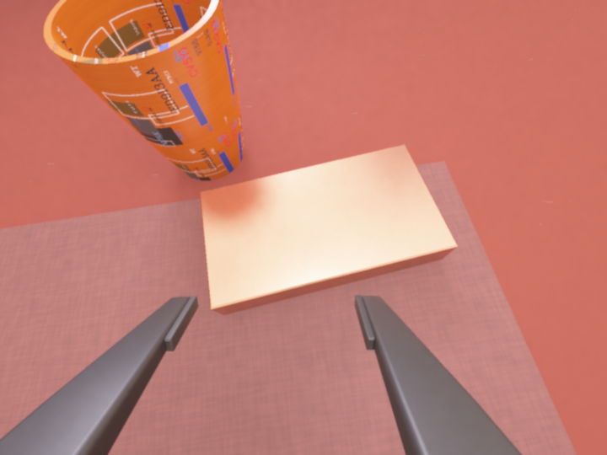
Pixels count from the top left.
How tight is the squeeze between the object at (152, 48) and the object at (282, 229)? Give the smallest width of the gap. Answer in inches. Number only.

0.8

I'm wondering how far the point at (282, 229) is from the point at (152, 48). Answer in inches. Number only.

5.1

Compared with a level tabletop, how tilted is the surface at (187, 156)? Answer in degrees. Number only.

81

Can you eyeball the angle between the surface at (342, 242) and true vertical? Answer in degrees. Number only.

90

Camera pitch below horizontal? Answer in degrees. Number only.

65

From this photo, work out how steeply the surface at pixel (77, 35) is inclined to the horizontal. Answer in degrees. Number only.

86

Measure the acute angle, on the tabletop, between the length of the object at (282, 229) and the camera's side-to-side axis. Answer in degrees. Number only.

14

